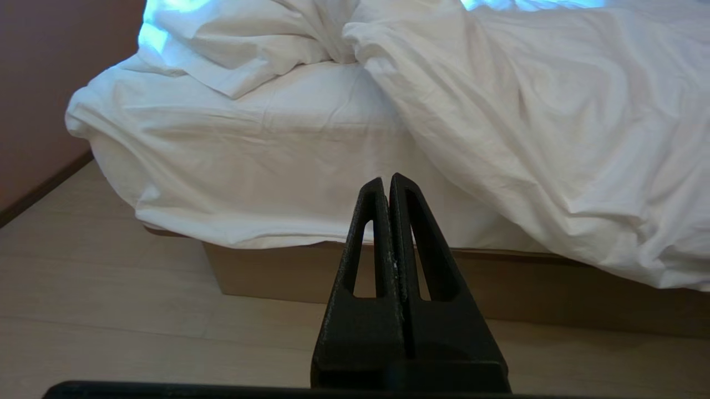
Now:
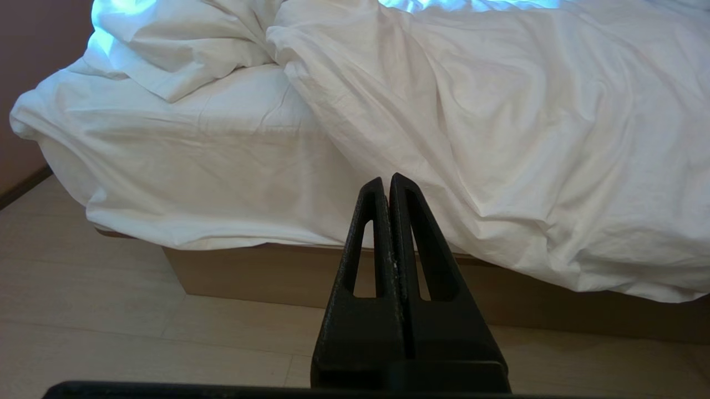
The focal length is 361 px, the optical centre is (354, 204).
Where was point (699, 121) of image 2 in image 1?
out of view
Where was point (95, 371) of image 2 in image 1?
[137, 371]
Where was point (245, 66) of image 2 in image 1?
[305, 63]
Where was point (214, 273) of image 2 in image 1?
[256, 273]
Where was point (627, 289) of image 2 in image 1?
[703, 286]
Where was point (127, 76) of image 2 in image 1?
[185, 73]
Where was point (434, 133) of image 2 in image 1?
[523, 129]
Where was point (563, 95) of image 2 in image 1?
[643, 92]
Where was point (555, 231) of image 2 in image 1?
[646, 227]
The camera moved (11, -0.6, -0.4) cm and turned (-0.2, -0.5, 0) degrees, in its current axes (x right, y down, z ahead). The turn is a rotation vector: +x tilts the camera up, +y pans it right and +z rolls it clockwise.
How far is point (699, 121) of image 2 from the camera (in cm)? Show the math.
Match in image 1: out of view, so can't triangulate
Depth: about 42.6 cm
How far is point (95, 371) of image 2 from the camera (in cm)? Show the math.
Match in image 1: (137, 371)
Lens distortion: small
Without the rotation = (137, 371) rotated by (0.2, 0.5, 0) degrees = (142, 369)
Parallax in x = 142 - 95 = 47 px
Pixels from centre = 142 - 354 = -212 px
Depth = (focal length * move right - pixels from centre * move ahead) / parallax = (361 * 11 - (-212) * (-0.4)) / 47 = (3971 - 84.8) / 47 = 3886.2 / 47 = 82.7 cm
